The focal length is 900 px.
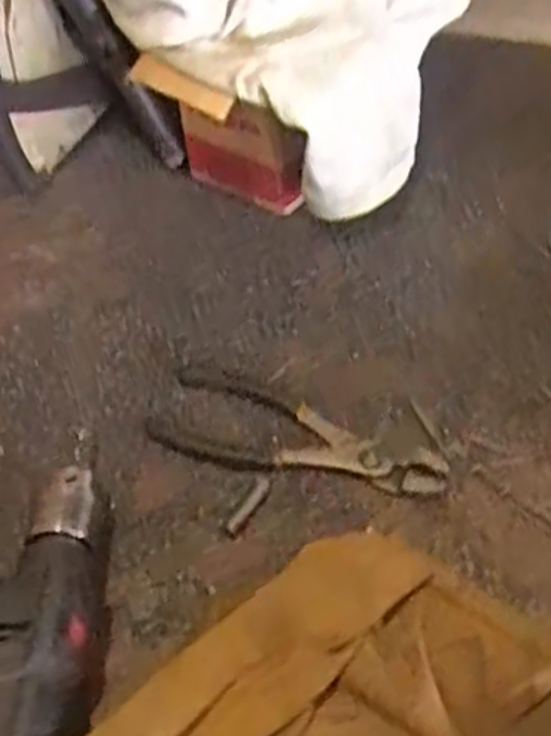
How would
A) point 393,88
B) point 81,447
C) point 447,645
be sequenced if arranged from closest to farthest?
point 447,645, point 81,447, point 393,88

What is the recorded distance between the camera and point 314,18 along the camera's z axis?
2.078 ft

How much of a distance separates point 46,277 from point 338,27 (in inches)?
11.35

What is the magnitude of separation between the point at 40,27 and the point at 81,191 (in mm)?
138

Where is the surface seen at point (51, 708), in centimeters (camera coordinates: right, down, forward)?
(-10.8, 16.4, 44.1)

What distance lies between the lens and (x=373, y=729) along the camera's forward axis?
18.32 inches

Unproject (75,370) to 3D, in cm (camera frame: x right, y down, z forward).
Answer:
(-14.0, 0.1, 63.6)

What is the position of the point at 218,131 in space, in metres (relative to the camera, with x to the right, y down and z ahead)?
(-0.043, -0.179, 0.680)

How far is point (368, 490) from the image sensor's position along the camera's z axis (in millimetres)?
563

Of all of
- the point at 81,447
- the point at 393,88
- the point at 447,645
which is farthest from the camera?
the point at 393,88

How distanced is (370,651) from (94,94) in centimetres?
49.2

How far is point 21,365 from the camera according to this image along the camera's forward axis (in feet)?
2.086

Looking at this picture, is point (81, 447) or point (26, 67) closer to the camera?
point (81, 447)

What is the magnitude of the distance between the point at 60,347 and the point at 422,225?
0.935 ft

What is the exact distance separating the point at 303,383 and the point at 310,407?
2.5 centimetres

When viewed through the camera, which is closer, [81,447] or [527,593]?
[527,593]

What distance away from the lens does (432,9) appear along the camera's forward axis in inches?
25.92

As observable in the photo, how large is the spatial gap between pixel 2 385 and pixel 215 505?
0.603 feet

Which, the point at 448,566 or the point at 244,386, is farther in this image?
the point at 244,386

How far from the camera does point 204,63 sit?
1.964 ft

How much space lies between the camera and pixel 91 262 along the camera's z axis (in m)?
0.719

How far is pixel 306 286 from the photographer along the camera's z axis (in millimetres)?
669

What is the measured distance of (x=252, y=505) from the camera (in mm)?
562
